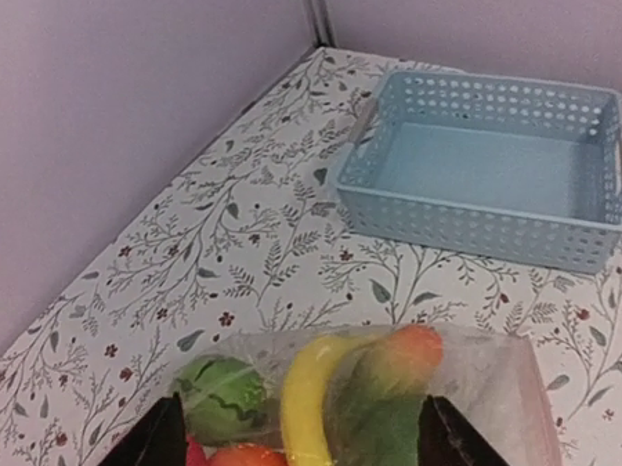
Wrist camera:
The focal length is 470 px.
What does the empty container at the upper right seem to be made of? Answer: It seems to be made of plastic.
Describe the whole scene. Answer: A light blue basket sits empty on a floral-patterned surface, with plain pale walls or panels behind it. In the foreground, a clear bag holds colourful items that look like fruit and vegetables, including a yellow banana-shaped one. Dark gripper fingers show at the bottom edge.
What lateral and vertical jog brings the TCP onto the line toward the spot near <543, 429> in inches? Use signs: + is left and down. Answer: [-7.8, +9.1]
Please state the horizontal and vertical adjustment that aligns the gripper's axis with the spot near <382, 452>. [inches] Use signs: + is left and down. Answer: [-2.2, +8.2]
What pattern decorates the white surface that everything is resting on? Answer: Leafy vines with small reddish flowers
